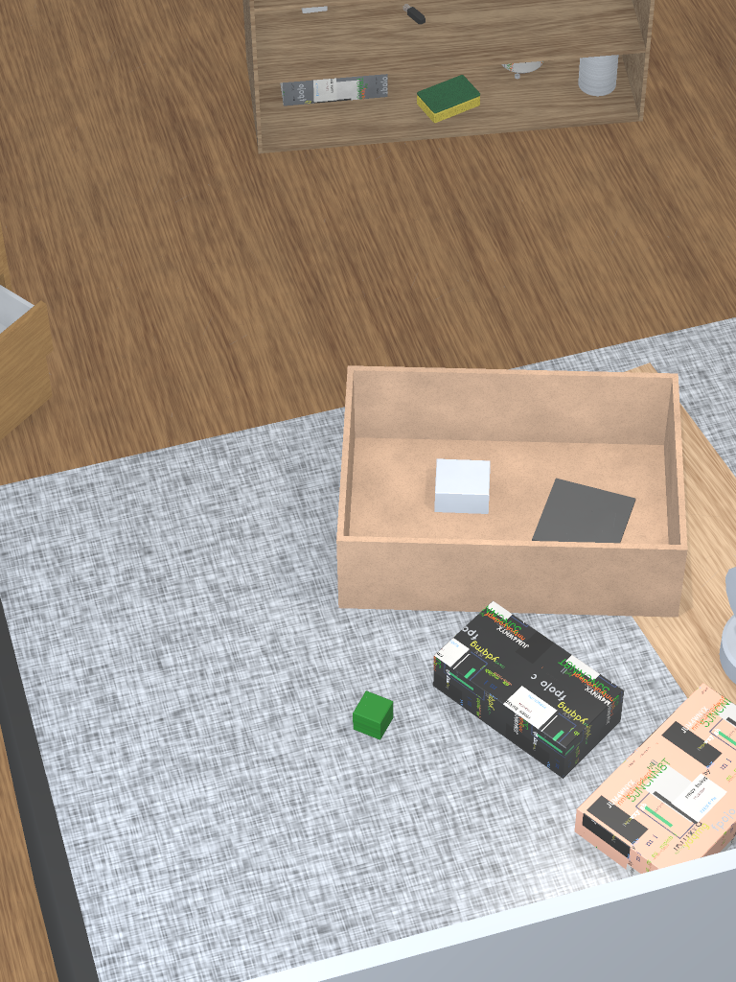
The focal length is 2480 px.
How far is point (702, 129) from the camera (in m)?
4.588
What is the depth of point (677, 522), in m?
2.733
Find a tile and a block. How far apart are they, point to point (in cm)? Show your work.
Tile: at (583, 514), depth ≈ 285.8 cm
Block: at (373, 714), depth ≈ 264.9 cm
Difference across the image ≈ 32.2 cm
Depth difference = 285.8 - 264.9 = 20.9 cm
Straight-line distance = √(difference across the image² + depth difference²) = √(32.2² + 20.9²) = 38.4 cm
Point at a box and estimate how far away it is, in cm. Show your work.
Location: (528, 689)
Edge pixels: (455, 636), (601, 740)
Apparent span = √((601 - 455)² + (740 - 636)²) = 179 px
True span ≈ 19.2 cm
Depth = focal length × true span / apparent span = 2480 × 19.2 / 179 = 266.0 cm
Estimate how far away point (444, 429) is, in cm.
292.5
